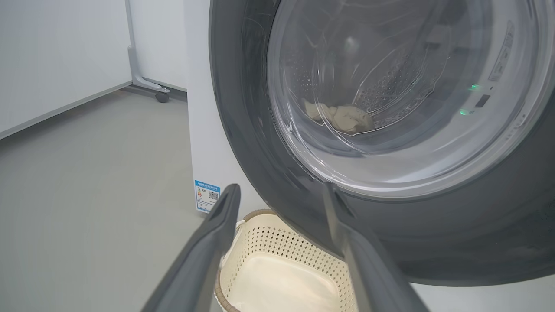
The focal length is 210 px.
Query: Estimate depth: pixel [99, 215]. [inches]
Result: I'd say 19.1 inches.
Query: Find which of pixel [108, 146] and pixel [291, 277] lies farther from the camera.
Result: I think pixel [108, 146].
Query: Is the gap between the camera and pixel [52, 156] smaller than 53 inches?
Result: Yes.
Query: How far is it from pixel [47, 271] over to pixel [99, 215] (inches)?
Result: About 5.5 inches, straight-line.
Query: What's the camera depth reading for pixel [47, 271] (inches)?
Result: Estimated at 14.6 inches.
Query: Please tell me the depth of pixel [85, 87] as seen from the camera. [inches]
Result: 30.9 inches, roughly.
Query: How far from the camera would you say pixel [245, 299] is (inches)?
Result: I'd estimate 16.3 inches.
